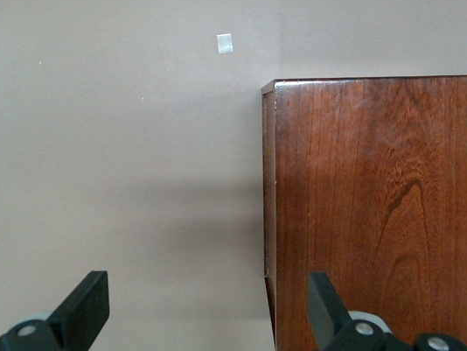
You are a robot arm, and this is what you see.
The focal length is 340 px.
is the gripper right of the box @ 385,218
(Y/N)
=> N
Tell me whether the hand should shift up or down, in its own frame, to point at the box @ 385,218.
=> down
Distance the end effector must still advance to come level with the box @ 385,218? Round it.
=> 22 centimetres
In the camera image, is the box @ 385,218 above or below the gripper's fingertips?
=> above
